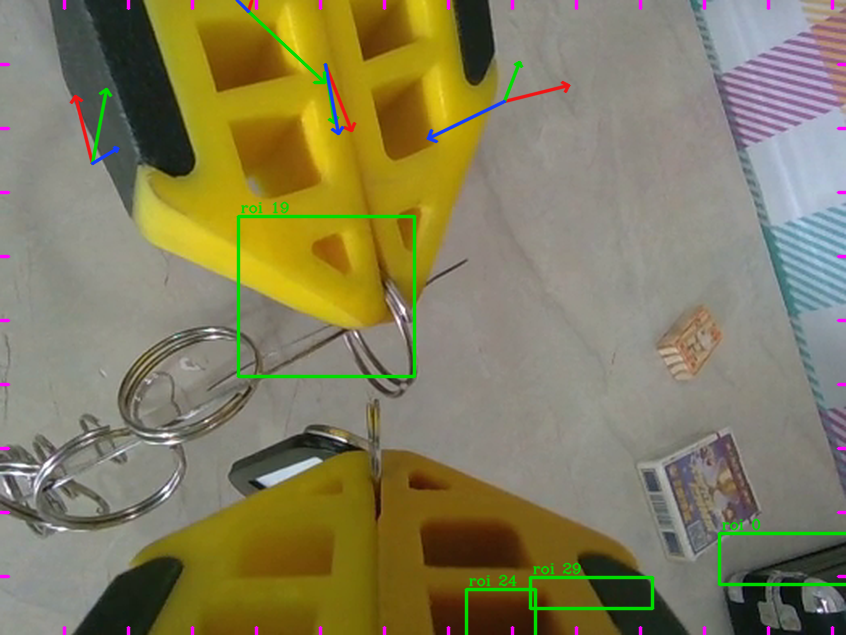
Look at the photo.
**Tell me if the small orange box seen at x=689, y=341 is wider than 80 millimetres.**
no

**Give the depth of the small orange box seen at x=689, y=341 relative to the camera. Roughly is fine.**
approx. 449 millimetres

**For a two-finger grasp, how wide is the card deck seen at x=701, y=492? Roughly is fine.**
approx. 58 millimetres

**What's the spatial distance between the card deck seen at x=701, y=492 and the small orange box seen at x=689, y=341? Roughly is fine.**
approx. 104 millimetres

